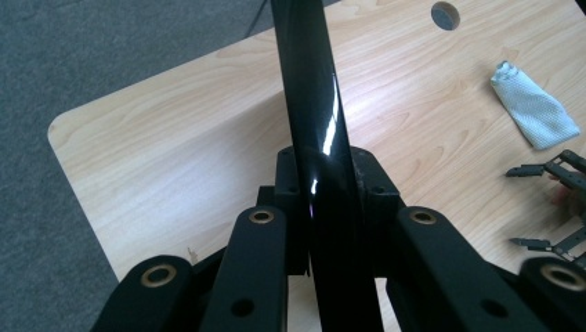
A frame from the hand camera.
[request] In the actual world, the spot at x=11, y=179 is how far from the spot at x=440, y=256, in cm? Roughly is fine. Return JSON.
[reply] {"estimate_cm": 118}
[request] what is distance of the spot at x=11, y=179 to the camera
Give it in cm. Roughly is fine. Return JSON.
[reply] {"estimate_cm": 88}
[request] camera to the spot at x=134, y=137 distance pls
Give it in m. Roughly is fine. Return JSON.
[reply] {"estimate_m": 0.34}
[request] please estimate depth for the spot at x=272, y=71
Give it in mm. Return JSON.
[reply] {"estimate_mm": 381}
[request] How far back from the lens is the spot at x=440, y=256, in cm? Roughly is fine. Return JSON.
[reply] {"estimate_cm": 6}
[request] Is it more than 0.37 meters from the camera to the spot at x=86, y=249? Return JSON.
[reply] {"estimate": true}
